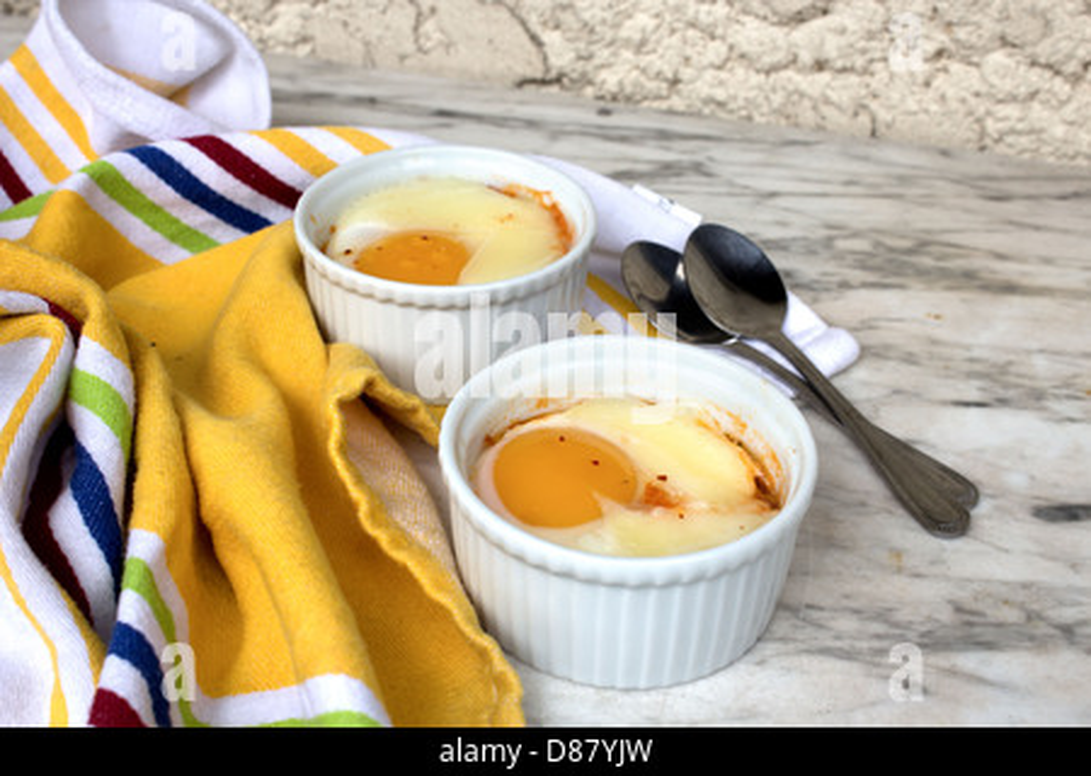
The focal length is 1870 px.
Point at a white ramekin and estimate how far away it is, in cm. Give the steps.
Location: (624, 590)
Edges: (561, 343), (672, 682)
Apparent size = √((672 - 561)² + (682 - 343)²) = 357 px
Real size ≈ 8.4 cm
Distance = focal length · real size / apparent size = 1870 · 8.4 / 357 = 44.0 cm
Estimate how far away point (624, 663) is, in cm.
43.7
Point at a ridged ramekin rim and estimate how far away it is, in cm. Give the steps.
Location: (609, 563)
Edges: (449, 491), (813, 491)
Apparent size = 813 - 449 = 364 px
Real size ≈ 8.3 cm
Distance = focal length · real size / apparent size = 1870 · 8.3 / 364 = 42.6 cm
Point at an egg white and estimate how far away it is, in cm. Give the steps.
Location: (655, 464)
Edges: (481, 459), (774, 510)
Apparent size = √((774 - 481)² + (510 - 459)²) = 297 px
Real size ≈ 7.4 cm
Distance = focal length · real size / apparent size = 1870 · 7.4 / 297 = 46.6 cm
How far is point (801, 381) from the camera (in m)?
0.534
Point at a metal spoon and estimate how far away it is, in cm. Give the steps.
Location: (697, 328)
Edges: (621, 263), (975, 503)
Apparent size = √((975 - 621)² + (503 - 263)²) = 428 px
Real size ≈ 12.7 cm
Distance = focal length · real size / apparent size = 1870 · 12.7 / 428 = 55.5 cm
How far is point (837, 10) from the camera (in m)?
0.671
